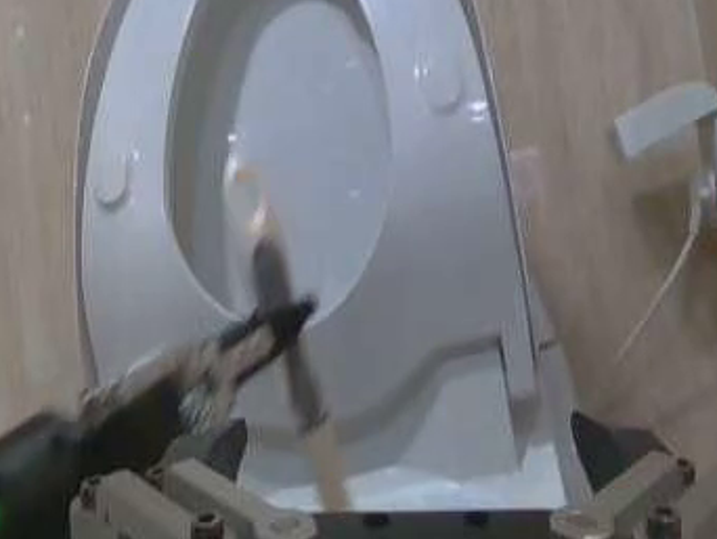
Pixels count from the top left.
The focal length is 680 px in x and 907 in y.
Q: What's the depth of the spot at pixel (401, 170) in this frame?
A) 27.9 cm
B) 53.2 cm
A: B) 53.2 cm
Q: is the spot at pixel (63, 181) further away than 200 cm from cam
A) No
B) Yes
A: A) No
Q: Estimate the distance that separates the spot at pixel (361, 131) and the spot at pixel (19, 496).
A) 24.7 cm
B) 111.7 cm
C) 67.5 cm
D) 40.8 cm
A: D) 40.8 cm
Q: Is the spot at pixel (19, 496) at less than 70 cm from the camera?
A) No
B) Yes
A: B) Yes
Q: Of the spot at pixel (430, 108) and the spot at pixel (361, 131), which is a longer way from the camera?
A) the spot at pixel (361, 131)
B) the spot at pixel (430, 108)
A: A) the spot at pixel (361, 131)
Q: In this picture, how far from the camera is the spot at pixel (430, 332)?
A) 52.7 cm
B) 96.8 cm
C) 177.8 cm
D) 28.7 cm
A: A) 52.7 cm
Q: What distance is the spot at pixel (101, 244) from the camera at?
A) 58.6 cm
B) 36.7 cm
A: A) 58.6 cm
